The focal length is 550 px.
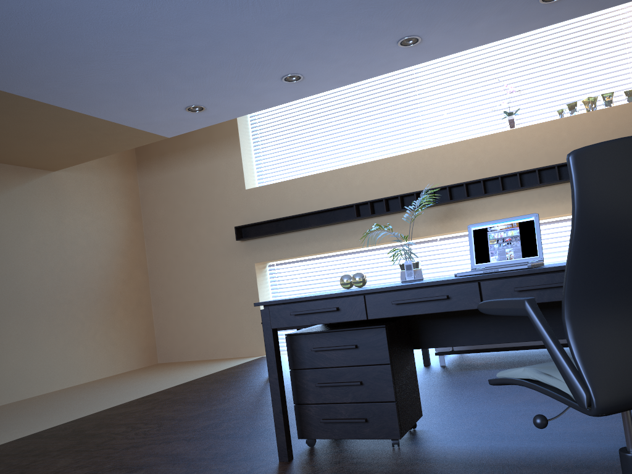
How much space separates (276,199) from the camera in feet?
26.7

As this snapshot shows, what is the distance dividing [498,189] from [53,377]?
20.6 ft

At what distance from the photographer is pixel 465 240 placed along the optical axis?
24.0ft

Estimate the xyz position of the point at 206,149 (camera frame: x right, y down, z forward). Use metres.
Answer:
(-1.74, -1.63, 8.70)

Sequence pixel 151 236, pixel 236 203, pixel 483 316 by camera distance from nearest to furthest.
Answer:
1. pixel 483 316
2. pixel 236 203
3. pixel 151 236

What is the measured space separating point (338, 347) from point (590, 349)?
178cm

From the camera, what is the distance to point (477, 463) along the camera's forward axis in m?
2.62

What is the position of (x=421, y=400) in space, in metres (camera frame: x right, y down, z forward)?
(0.78, 1.10, 4.04)

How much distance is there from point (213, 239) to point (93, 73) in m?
4.10

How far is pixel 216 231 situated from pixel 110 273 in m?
1.74

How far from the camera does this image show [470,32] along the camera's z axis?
4.94 m

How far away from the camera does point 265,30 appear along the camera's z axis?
4400 mm

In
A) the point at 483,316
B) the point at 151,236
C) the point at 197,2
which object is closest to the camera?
the point at 483,316

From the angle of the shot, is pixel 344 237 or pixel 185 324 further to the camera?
pixel 185 324

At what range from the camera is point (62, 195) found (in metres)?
7.85

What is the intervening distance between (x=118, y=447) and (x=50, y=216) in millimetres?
4826

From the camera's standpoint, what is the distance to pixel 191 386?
6.19 meters

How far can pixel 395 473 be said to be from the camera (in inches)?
104

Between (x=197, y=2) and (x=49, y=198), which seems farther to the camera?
(x=49, y=198)

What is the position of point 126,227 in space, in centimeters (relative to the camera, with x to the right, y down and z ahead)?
(-308, -39, 889)

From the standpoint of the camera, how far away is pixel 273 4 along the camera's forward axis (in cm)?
402

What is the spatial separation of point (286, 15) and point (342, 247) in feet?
13.0

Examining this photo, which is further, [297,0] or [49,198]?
[49,198]
